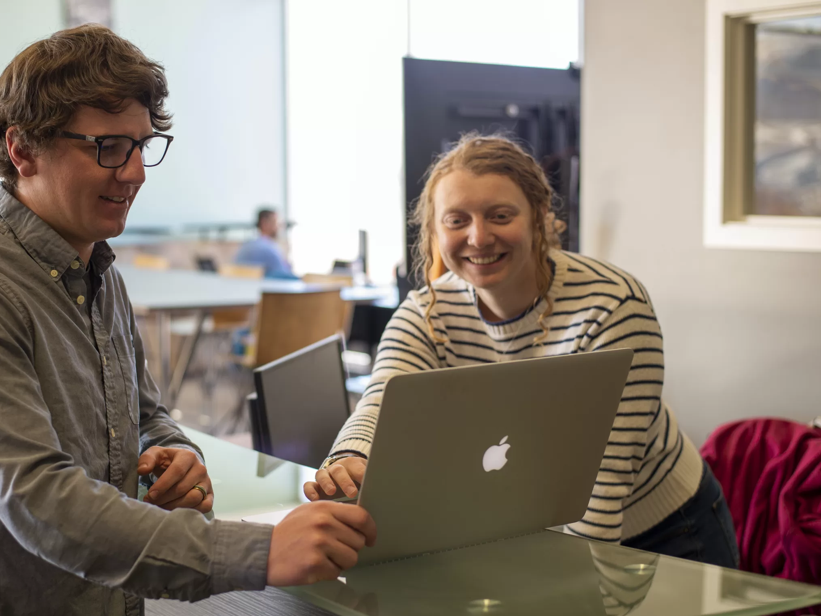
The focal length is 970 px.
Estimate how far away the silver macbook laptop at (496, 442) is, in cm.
111.7
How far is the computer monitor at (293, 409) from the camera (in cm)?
202.0
